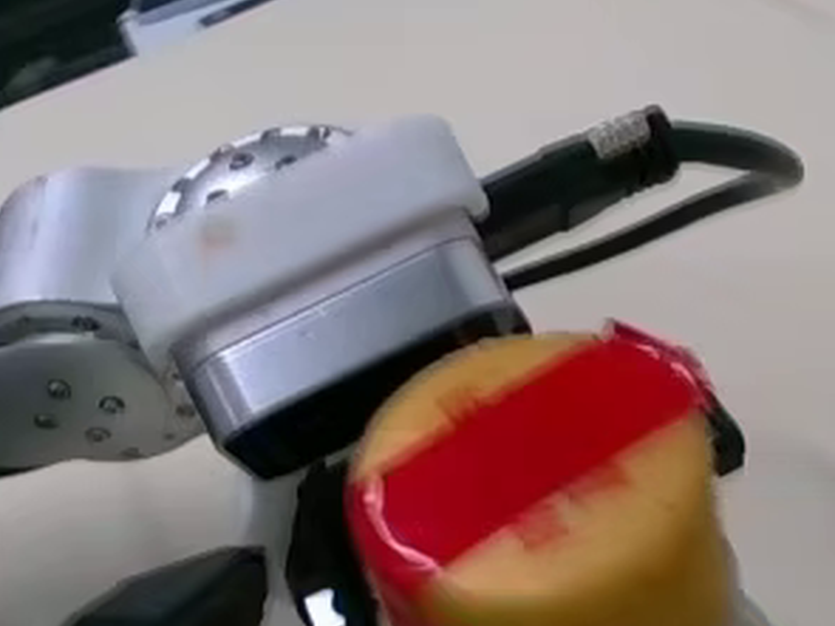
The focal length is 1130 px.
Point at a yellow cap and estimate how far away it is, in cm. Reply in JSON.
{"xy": [530, 497], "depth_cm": 8.3}
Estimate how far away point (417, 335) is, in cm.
13.3
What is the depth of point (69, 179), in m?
0.255
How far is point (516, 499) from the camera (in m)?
0.083
